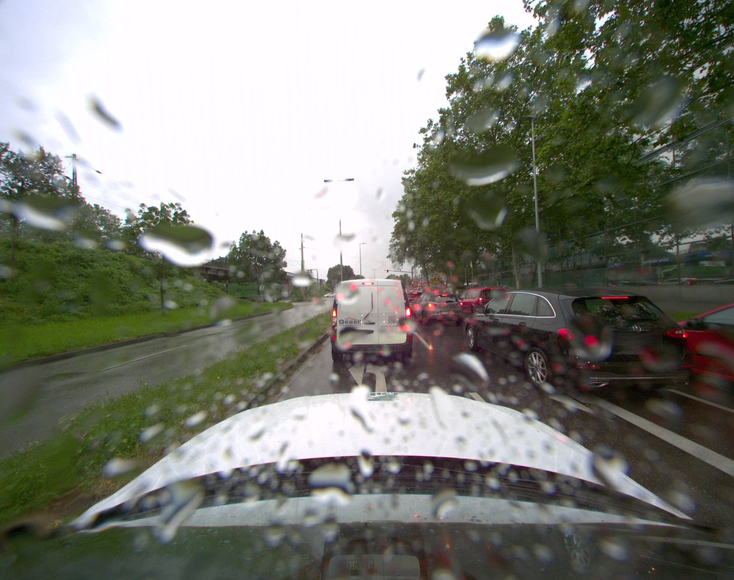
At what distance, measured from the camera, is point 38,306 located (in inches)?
578

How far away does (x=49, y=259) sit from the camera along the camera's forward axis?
19.5 m

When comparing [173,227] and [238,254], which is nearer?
[173,227]

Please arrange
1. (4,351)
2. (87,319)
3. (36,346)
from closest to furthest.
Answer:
(4,351) < (36,346) < (87,319)

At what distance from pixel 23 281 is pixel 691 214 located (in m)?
44.9

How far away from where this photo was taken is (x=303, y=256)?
53.2 meters

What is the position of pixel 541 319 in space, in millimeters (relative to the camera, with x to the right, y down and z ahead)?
(2606, 468, 4223)

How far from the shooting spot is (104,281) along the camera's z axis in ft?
70.2

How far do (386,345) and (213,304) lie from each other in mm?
27154

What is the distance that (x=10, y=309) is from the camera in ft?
43.7

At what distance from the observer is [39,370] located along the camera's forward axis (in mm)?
8075

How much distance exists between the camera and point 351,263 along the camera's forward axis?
222 inches

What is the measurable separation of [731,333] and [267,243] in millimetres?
33389

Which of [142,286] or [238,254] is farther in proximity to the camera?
[238,254]

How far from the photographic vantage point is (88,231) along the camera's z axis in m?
58.7

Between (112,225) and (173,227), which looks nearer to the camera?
(173,227)

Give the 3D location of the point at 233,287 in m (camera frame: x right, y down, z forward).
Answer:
(-24.89, -0.10, 49.35)

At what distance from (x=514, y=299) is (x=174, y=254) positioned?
745 inches

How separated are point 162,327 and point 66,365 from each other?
179 inches

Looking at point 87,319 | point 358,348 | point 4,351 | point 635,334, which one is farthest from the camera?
point 87,319

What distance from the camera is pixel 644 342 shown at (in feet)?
11.6

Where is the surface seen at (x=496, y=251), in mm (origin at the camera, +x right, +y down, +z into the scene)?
(13213, -3892, 29231)

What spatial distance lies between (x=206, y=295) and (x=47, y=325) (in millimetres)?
19122
